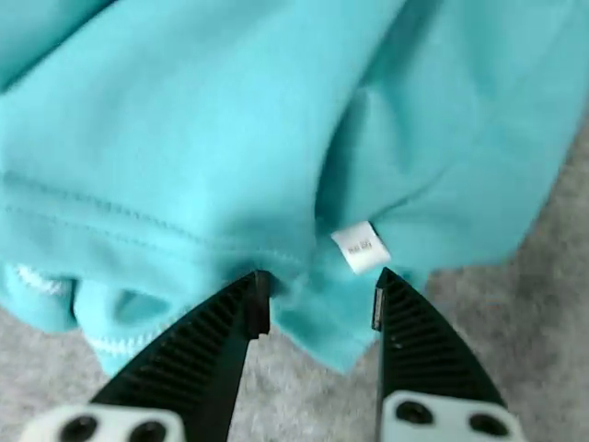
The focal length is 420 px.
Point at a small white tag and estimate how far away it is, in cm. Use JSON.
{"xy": [359, 247], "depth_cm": 13.4}
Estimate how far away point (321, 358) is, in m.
0.14
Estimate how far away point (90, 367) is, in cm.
15.6
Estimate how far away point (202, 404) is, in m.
0.08
